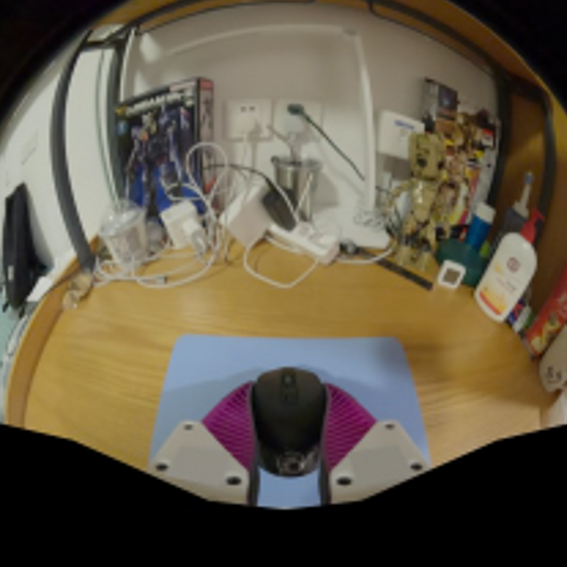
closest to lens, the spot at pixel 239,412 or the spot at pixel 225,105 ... the spot at pixel 239,412
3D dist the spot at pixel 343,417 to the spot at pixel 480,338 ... 31 cm
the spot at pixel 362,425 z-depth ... 10 cm
